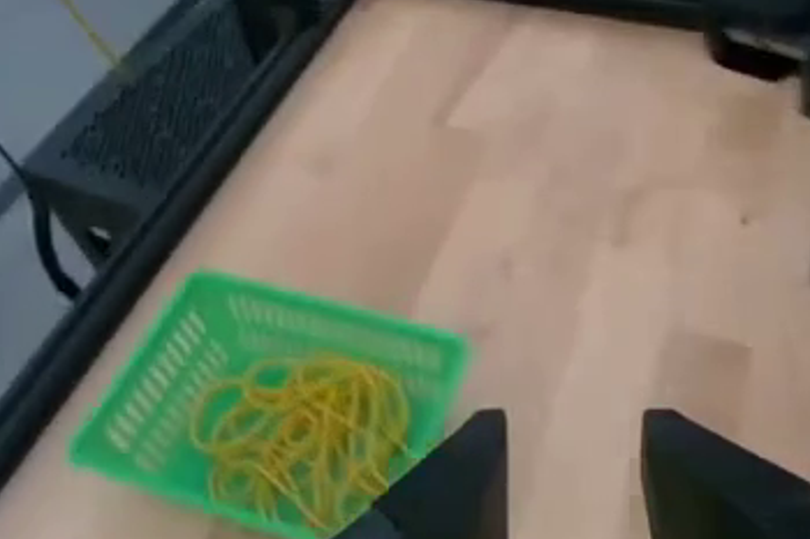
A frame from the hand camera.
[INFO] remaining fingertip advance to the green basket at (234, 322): 0.274 m.
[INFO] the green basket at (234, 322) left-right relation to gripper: Left.
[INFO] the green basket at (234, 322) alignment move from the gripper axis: Left: 0.154 m, down: 0.077 m.
